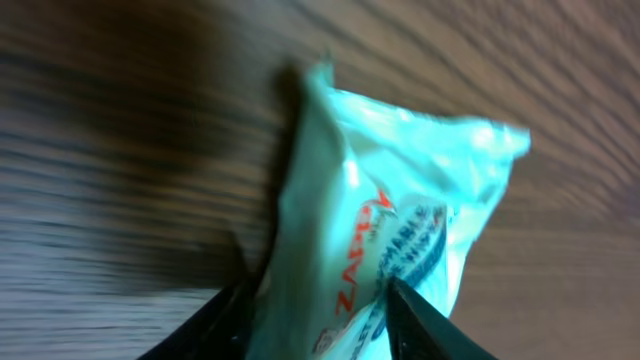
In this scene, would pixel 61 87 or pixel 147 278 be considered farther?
pixel 147 278

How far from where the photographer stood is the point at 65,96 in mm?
67

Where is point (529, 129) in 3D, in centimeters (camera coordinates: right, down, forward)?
(8.6, -2.0, 13.1)

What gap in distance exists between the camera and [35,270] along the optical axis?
0.078m

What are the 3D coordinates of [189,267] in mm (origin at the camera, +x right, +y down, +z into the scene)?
(-37, 26, 94)

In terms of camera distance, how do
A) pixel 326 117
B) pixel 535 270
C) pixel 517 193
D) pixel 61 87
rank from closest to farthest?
pixel 61 87, pixel 326 117, pixel 517 193, pixel 535 270

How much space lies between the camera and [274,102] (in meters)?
0.085

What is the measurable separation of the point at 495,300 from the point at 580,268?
7.4 centimetres

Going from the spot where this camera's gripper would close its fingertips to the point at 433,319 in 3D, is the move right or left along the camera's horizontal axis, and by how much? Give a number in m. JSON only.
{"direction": "right", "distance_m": 0.025}

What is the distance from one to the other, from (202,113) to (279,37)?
0.027m

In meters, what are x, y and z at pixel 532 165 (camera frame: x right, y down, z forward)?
(0.094, -0.006, 0.141)

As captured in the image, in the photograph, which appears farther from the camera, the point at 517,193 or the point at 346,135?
the point at 517,193

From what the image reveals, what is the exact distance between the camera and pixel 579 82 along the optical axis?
132mm

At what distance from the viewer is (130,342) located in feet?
0.313

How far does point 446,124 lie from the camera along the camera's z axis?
4.21 inches

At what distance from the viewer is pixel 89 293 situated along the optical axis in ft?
0.279

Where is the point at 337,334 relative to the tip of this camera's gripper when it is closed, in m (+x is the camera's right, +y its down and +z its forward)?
(0.006, 0.006, -0.010)

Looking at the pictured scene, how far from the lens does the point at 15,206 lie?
71 mm

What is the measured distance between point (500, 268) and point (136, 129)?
170mm

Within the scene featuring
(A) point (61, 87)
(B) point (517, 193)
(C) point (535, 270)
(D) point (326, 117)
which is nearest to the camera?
(A) point (61, 87)

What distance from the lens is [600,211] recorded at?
18.1cm

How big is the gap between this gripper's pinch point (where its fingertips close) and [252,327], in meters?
0.022

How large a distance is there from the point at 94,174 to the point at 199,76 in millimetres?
33

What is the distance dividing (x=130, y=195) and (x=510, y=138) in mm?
130

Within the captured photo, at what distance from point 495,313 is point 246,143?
0.562 ft

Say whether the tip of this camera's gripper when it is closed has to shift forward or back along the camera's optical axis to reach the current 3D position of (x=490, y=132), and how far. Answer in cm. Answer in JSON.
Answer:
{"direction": "forward", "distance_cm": 2.2}

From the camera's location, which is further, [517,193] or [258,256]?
[517,193]
